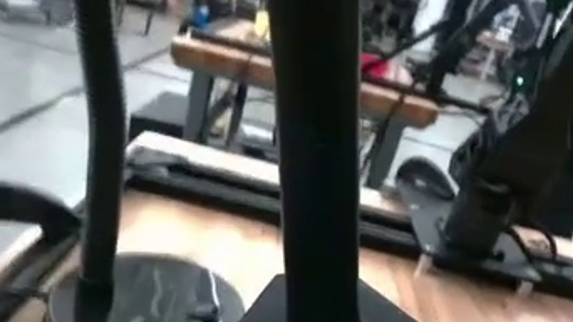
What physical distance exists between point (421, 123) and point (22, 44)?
13.022 feet

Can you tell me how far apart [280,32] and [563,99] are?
487 millimetres

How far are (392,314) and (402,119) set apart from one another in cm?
141.7

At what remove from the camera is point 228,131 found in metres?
2.563

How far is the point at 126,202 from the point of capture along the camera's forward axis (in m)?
0.532

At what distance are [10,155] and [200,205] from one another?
7.799 feet

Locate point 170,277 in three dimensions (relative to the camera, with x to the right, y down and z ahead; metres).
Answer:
(-0.081, 0.081, 0.371)

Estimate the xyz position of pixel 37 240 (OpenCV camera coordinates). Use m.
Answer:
(-0.185, 0.059, 0.396)

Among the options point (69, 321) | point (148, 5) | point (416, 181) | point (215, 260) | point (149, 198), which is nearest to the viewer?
point (69, 321)

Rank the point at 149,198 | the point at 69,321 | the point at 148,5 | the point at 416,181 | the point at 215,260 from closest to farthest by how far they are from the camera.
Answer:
the point at 69,321, the point at 215,260, the point at 149,198, the point at 416,181, the point at 148,5

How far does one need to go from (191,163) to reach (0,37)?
4.490 metres

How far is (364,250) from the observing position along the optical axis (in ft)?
1.818

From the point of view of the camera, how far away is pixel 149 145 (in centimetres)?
66.0

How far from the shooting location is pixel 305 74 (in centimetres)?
6.6

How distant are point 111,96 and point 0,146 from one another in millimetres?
2703

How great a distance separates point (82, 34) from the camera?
0.944 feet

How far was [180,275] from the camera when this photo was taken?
37.6 cm

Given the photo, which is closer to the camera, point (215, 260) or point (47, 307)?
point (47, 307)

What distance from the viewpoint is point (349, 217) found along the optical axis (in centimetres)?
7.2

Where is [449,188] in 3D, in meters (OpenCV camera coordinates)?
(0.205, 0.035, 0.683)

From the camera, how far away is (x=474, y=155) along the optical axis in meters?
0.541

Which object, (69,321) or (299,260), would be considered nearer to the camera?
(299,260)

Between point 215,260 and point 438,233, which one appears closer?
point 215,260
